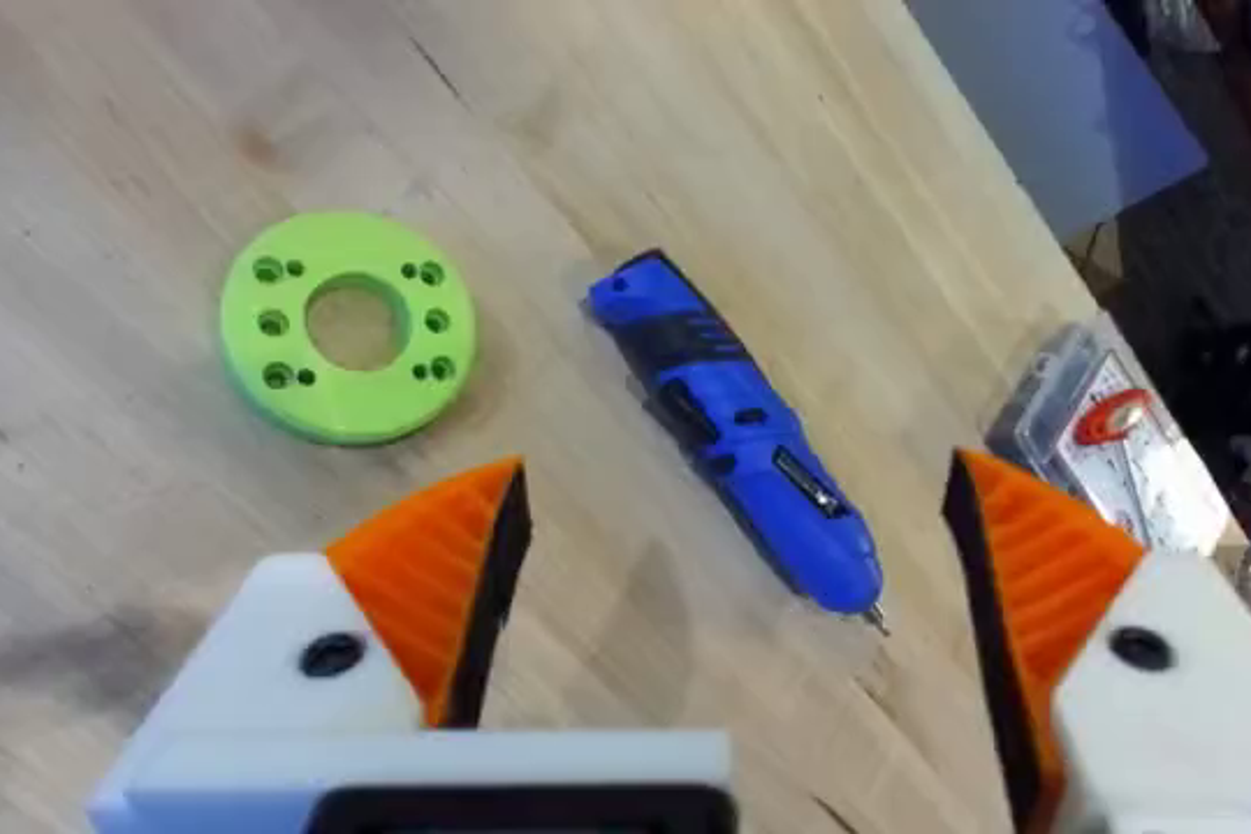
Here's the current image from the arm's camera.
What width must the gripper clear to close on the blue screwdriver?

Around 5.1 centimetres across.

Checking: how far is the blue screwdriver near <719, 406> from the bright green disc near <332, 251>?

Around 16.8 centimetres, point to point.

Of the blue screwdriver and the bright green disc, which one is farther from the camera?

The blue screwdriver is the more distant one.

